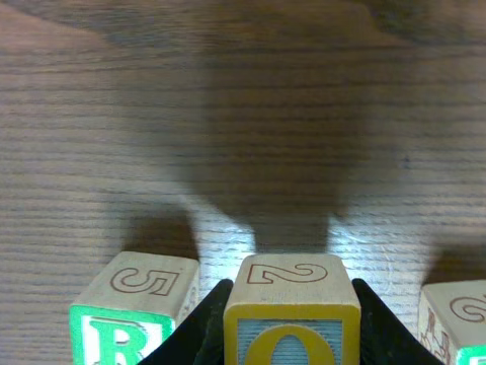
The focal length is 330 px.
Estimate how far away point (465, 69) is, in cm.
10.0
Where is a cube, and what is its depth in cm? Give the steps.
Location: (291, 317)
Edge pixels: (225, 309), (359, 309)
Apparent size = 359 - 225 = 134 px
Real size: about 3.0 cm
Distance from the camera = focal length * real size / apparent size = 330 * 3.0 / 134 = 7.4 cm
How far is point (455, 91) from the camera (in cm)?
10.2
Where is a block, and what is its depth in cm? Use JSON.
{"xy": [480, 329], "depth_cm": 10.1}
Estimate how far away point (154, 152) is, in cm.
10.8
